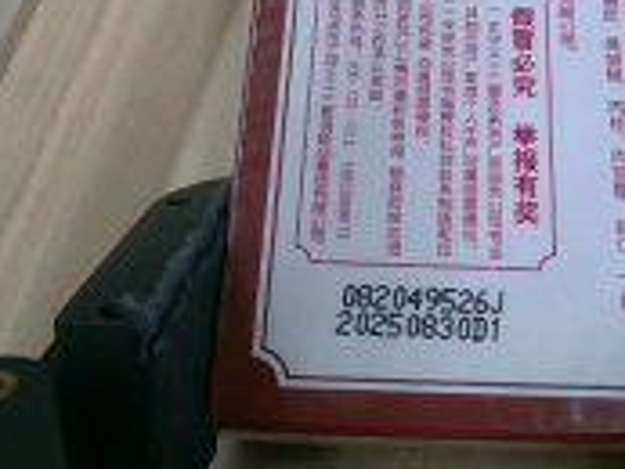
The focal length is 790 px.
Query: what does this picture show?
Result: A close-up of a red and white package with Chinese printing, next to a black gripper part over a light wood-look surface.
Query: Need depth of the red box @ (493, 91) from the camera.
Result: In this image, the depth of the red box @ (493, 91) is roughly 3 inches.
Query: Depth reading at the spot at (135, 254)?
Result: Measured from the camera, the spot at (135, 254) is 3 inches away.
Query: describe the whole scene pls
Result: A red and white package with red Chinese text and a black printed code fills the right side of the view. A black gripper part sits against its left edge. Behind them is a pale, wood-like surface, and the image is a bit blurry.
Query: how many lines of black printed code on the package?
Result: Two lines
